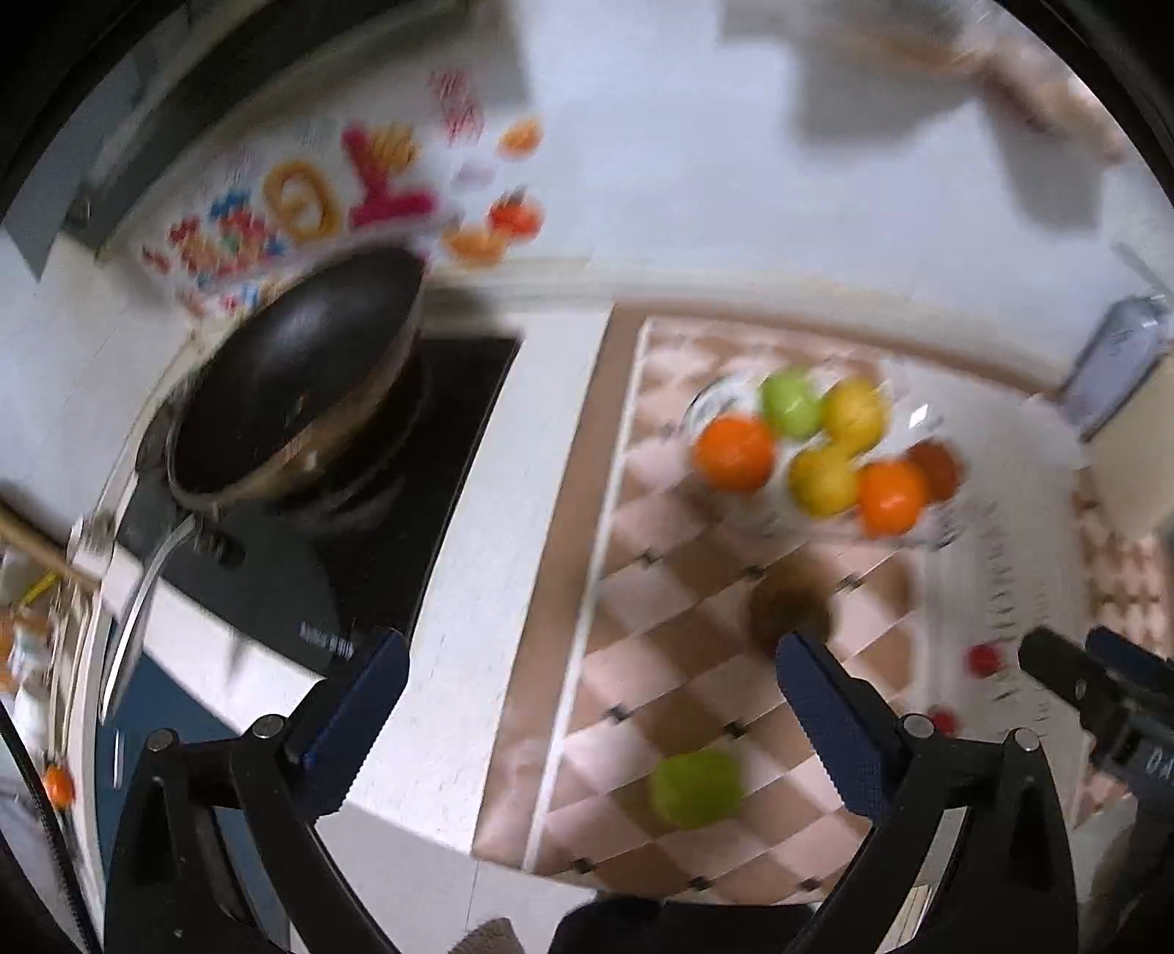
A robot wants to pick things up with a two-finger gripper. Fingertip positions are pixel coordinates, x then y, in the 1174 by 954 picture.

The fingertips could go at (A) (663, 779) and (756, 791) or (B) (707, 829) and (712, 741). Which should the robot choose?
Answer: B

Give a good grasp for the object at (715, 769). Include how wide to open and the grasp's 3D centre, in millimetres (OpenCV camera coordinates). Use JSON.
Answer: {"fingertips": [[643, 815], [747, 754]], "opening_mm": 79, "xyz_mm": [69, 187, 244]}

